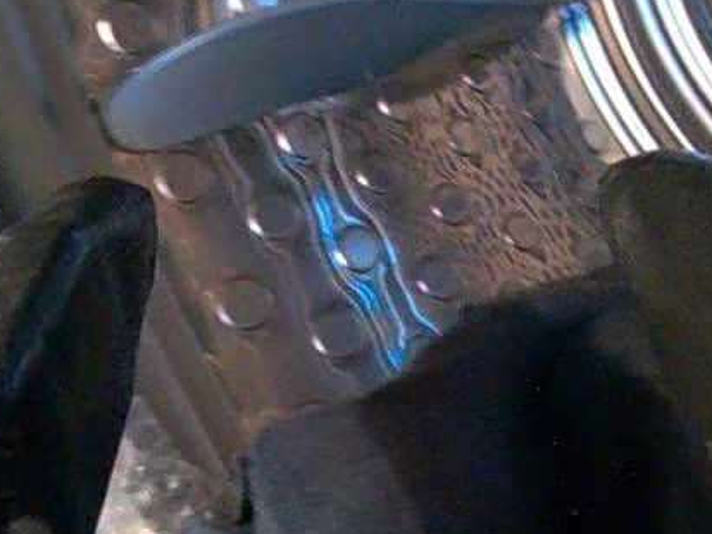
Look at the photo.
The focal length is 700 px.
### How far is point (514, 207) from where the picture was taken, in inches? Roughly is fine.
15

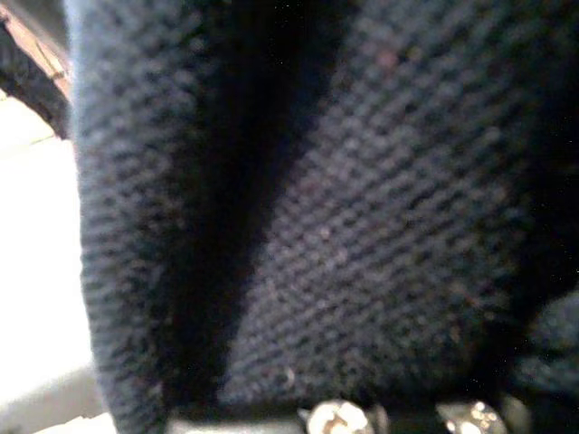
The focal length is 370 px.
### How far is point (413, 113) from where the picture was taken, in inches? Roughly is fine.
2

